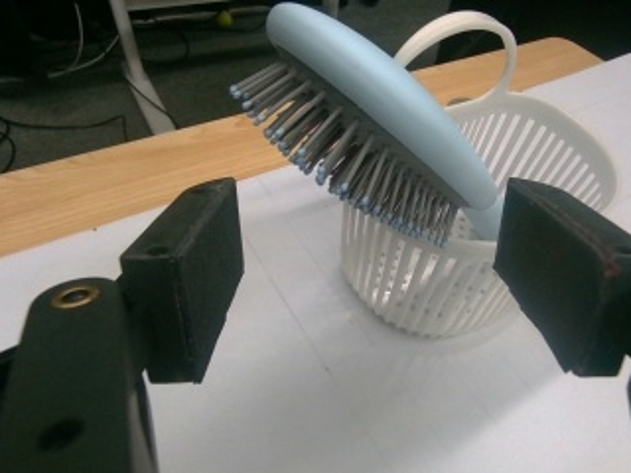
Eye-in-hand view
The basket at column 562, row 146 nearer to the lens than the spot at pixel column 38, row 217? Yes
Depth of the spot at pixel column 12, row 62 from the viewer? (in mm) 1328 mm, roughly.
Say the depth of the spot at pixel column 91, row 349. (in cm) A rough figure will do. The camera is 6 cm from the spot at pixel column 91, row 349.
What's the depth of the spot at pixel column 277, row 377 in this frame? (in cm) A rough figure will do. It's 22 cm away.
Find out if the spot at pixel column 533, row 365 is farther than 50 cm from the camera No
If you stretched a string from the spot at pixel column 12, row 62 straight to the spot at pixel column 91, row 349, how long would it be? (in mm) It's about 1617 mm.
